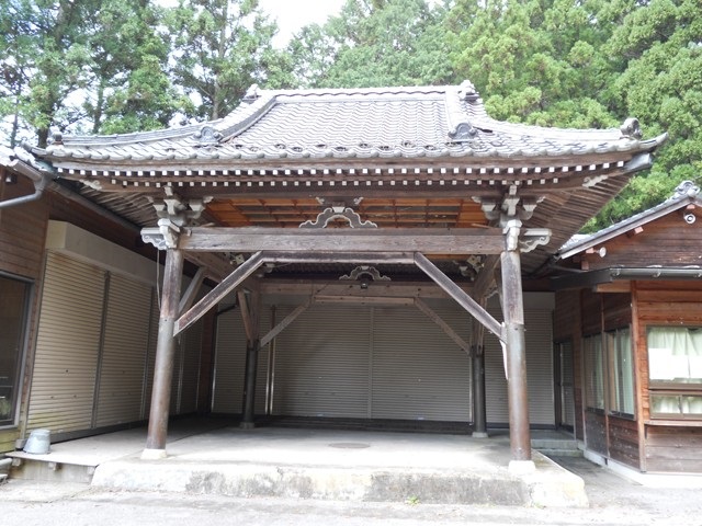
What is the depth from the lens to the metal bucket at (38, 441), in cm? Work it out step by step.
Edges: (23, 447), (50, 447)
Physical size parallel to the image plane ~ 29.1 cm
Size in the image = 50 - 23 = 27 px
Focal length ~ 560 px
Depth = focal length * physical size / size in the image = 560 * 29.1 / 27 = 603.6 cm
